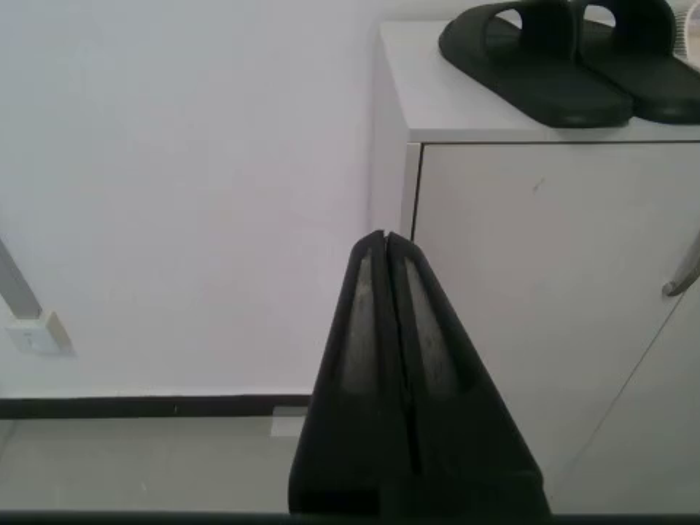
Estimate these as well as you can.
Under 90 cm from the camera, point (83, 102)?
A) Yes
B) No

A

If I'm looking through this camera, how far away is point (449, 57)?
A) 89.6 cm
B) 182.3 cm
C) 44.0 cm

C

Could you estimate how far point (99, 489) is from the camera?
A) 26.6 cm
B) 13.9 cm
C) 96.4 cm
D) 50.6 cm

C

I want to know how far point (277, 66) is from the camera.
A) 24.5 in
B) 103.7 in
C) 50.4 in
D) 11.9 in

A

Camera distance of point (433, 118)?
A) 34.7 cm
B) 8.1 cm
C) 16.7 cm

A

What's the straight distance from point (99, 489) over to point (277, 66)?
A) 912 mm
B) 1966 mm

A

